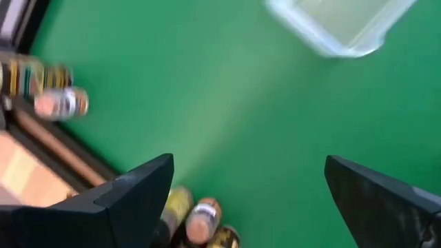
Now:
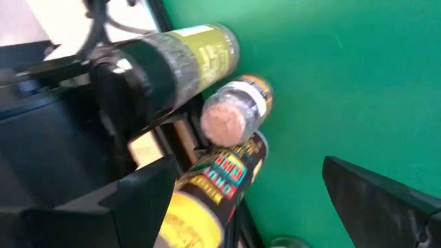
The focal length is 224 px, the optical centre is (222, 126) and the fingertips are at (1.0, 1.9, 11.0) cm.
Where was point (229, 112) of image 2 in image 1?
[200, 224]
